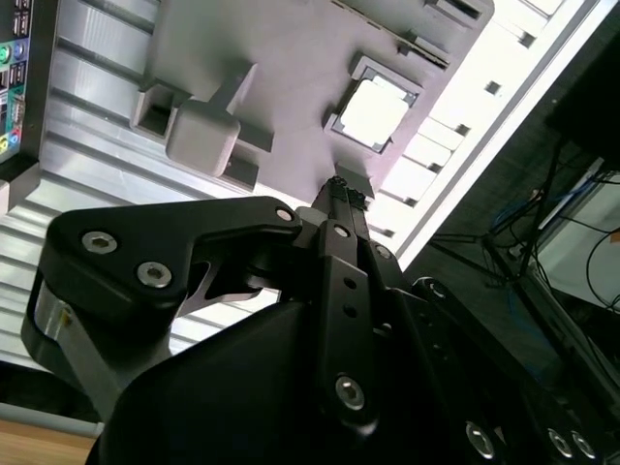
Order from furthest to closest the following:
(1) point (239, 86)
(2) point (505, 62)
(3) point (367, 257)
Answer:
(2) point (505, 62) > (1) point (239, 86) > (3) point (367, 257)

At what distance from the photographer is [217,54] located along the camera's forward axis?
0.29m

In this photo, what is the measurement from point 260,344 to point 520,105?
336mm

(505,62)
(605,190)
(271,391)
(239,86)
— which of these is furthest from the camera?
(605,190)

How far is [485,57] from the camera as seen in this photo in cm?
30.0

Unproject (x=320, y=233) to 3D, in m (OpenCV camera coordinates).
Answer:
(0.004, 0.001, 0.120)

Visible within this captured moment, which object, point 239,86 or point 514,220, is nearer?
point 239,86

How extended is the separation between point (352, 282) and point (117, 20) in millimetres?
292

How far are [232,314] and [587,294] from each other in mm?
1458

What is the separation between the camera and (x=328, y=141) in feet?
1.08

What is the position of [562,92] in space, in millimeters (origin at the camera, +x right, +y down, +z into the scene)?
(748, -407, 1120)

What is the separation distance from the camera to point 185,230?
0.09 metres

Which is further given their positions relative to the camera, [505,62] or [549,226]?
[549,226]

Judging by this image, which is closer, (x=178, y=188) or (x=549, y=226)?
(x=178, y=188)

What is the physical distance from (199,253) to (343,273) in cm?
3.6

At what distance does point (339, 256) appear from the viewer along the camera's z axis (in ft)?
0.35

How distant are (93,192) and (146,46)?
146mm

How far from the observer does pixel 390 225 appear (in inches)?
15.20

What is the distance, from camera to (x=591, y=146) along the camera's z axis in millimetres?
1184

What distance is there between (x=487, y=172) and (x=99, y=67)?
4.036 feet

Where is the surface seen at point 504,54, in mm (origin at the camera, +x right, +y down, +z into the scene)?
(154, -138, 299)

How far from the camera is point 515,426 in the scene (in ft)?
0.27

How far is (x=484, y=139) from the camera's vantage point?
33.7 cm
